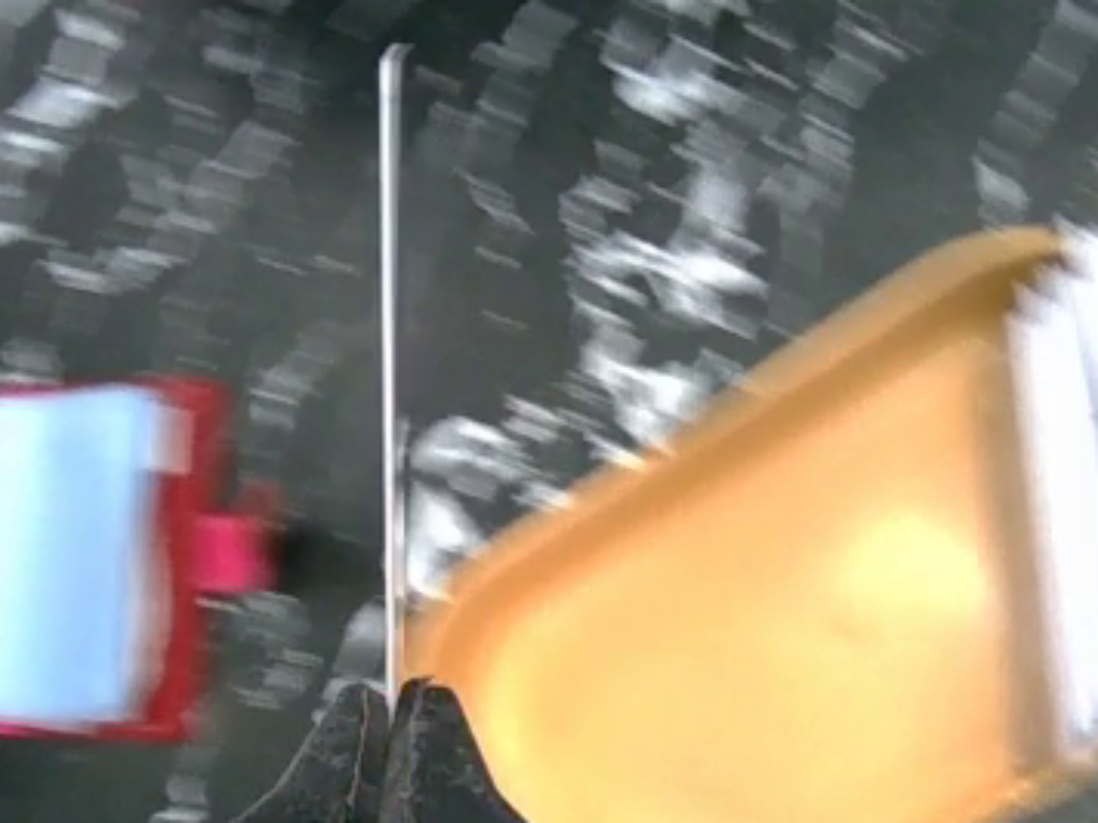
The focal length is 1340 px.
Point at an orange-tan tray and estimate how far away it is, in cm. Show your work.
Pixel: (735, 648)
Edge pixels: (746, 380), (1032, 809)
Size in the image = sqrt((1032 - 746)**2 + (809 - 380)**2) = 516 px
Actual size ~ 11.0 cm
Depth = focal length * actual size / size in the image = 1340 * 11.0 / 516 = 28.6 cm
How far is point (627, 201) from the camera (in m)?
0.35
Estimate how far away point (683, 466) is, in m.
0.31
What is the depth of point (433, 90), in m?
0.37
